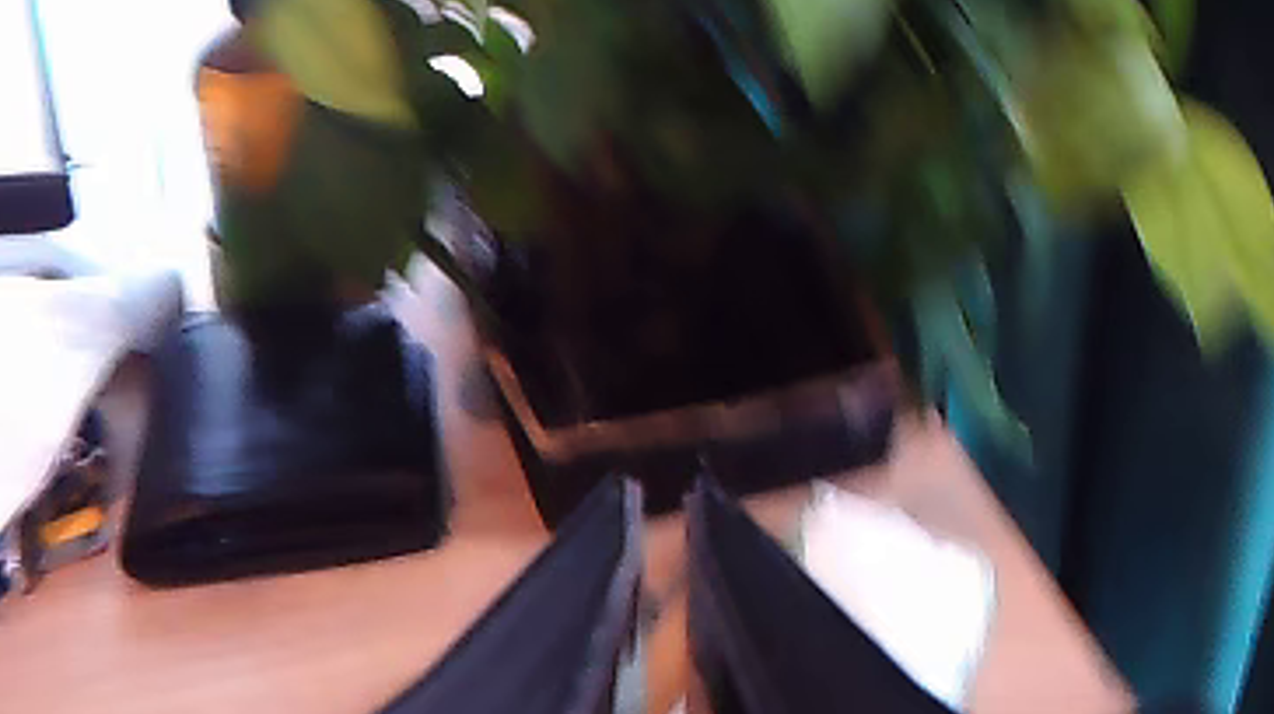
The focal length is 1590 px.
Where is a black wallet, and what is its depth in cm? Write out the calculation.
Pixel: (288, 456)
Opposite edges: (141, 454), (434, 425)
Size in pixels = √((434 - 141)² + (454 - 425)²) = 294 px
Real size ≈ 9.0 cm
Distance from the camera = focal length · real size / size in pixels = 1590 · 9.0 / 294 = 48.7 cm
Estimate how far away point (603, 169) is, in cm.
52.3
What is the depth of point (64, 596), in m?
0.472
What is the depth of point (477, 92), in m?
0.451
